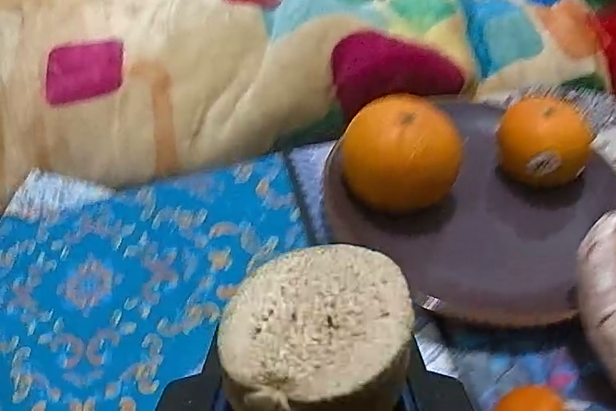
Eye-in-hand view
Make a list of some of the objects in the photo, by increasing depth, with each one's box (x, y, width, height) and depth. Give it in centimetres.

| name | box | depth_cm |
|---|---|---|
| orange fruit | [340, 94, 123, 121] | 25.5 |
| orange fruit | [497, 97, 96, 90] | 27.1 |

